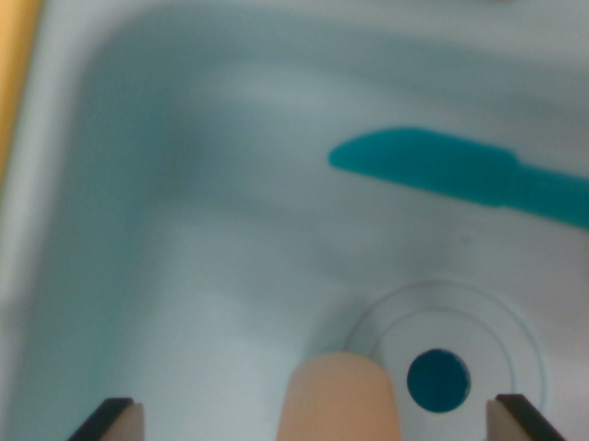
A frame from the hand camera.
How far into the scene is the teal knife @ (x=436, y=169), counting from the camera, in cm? 20.3 cm
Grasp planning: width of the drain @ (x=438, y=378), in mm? 18 mm
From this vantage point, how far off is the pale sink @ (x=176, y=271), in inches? 8.1 in
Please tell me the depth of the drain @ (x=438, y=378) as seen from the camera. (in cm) 20.4 cm
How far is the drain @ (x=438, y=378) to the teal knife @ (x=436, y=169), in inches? 2.4 in
